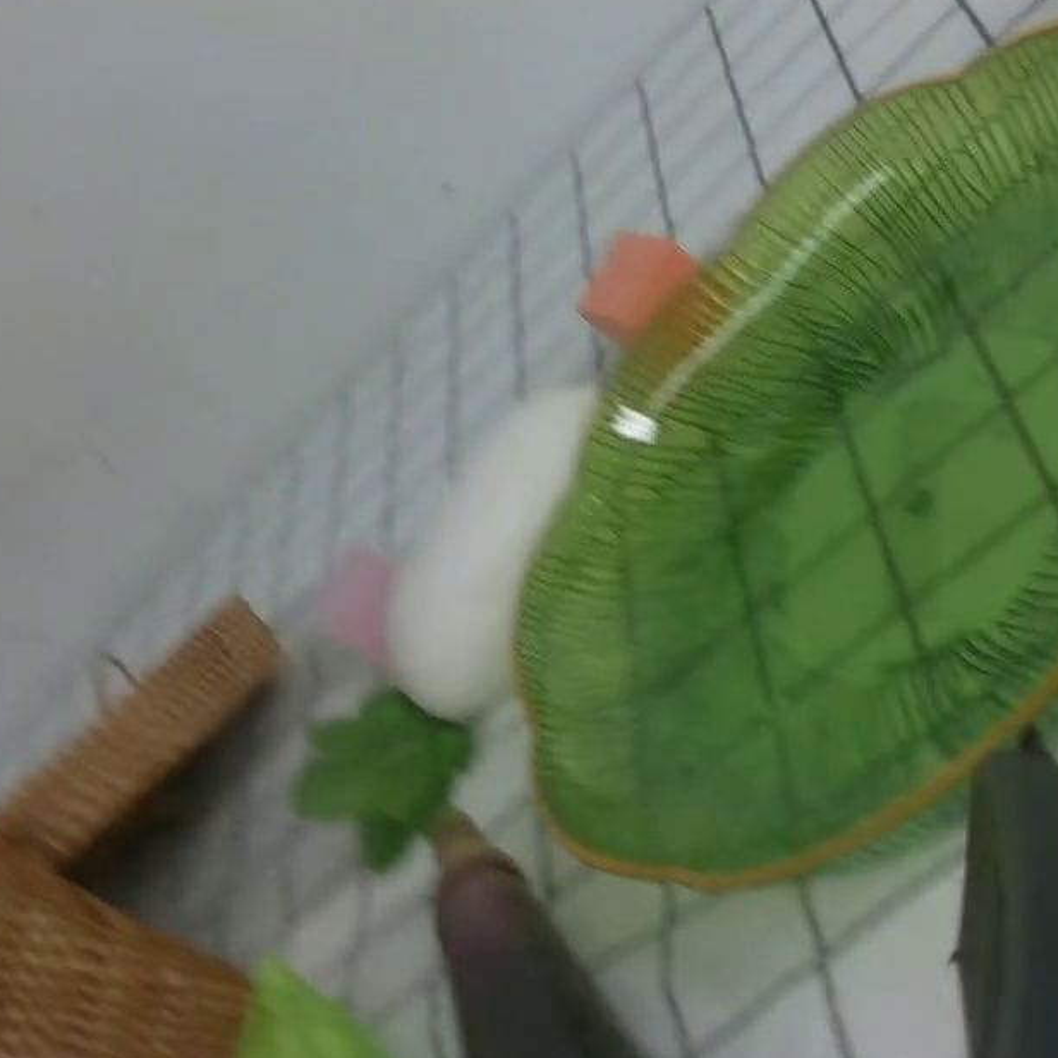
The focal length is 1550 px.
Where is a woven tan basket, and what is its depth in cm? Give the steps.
Location: (165, 720)
Endpoints: (108, 712), (164, 775)
Apparent span = √((164 - 108)² + (775 - 712)²) = 84 px
Real span ≈ 3.4 cm
Depth = focal length · real span / apparent span = 1550 · 3.4 / 84 = 62.7 cm
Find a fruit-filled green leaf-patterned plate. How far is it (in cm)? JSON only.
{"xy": [883, 526], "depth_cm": 42.6}
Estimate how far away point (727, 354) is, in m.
0.495
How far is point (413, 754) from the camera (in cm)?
53.3
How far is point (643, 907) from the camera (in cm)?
42.1
